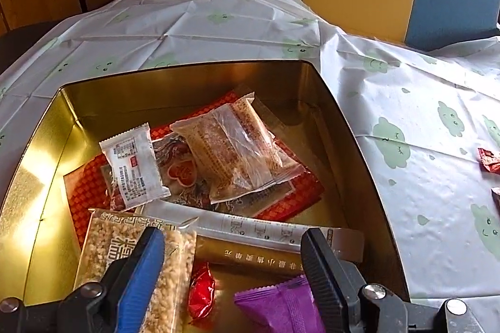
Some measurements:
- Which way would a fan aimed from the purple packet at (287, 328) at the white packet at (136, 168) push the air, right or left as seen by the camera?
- Left.
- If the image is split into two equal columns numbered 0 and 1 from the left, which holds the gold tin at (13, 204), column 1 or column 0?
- Column 0.
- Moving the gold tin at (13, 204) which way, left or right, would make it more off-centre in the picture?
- Left.
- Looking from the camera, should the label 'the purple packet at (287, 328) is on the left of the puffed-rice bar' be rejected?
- Yes.
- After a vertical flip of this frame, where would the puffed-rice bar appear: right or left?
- Left.
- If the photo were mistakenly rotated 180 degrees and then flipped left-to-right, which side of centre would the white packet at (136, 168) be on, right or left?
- Left.
